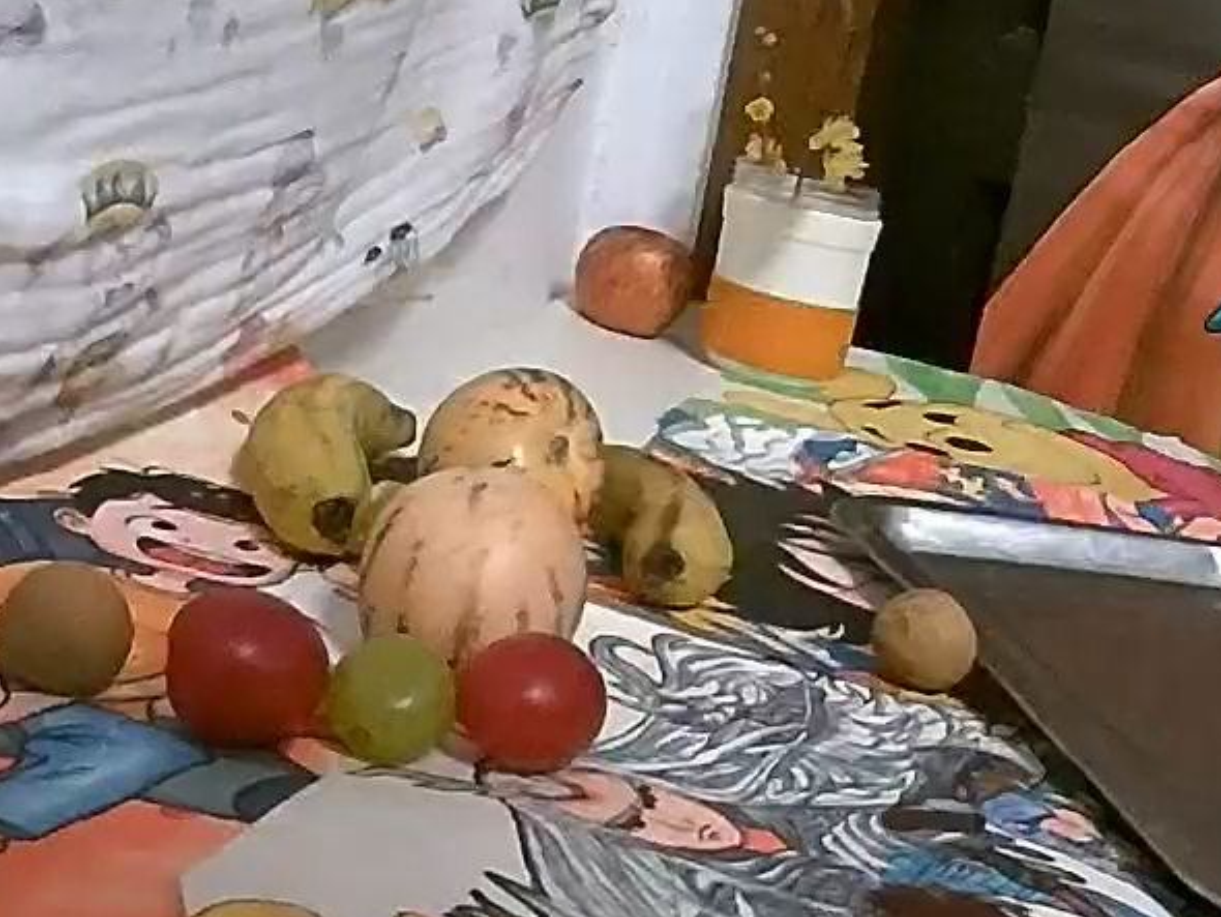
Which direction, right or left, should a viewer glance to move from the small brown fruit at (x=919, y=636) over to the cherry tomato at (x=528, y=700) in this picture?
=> Left.
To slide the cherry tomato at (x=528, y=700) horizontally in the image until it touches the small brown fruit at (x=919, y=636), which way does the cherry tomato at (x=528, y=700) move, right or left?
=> Right.
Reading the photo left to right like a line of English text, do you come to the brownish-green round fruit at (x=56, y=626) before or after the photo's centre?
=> Before.
